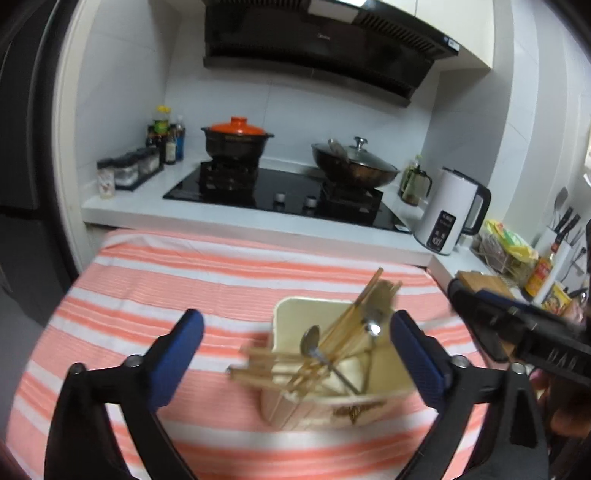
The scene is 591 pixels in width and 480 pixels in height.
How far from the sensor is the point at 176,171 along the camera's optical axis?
2.551 ft

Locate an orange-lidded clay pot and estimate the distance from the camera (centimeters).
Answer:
(237, 138), 64.5 centimeters

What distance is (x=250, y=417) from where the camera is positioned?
22.8cm

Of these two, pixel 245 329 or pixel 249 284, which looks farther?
pixel 249 284

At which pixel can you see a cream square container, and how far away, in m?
(282, 309), 0.261 m

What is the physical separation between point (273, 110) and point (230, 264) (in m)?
0.750

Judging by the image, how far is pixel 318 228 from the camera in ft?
1.925

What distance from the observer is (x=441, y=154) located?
0.860m

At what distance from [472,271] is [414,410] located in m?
0.454

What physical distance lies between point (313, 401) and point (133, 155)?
0.783 m

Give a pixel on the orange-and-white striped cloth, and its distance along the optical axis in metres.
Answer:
(184, 275), 0.418 metres

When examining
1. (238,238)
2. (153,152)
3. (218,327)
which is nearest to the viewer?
(218,327)

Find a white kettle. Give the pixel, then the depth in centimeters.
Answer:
(446, 214), 55.8 centimeters

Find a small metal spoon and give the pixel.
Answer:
(311,338)

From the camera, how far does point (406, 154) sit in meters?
1.023

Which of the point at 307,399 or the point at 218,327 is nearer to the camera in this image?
the point at 307,399

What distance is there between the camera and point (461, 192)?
0.519m

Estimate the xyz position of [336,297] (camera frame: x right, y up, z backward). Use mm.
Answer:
(82, -116, -456)

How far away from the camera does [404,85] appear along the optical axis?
73.9 cm

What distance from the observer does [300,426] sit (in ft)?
0.674

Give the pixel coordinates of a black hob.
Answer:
[282,188]

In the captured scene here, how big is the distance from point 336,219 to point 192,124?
78.2 centimetres

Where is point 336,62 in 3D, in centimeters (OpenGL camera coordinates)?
(15.7, 68.5, -70.1)
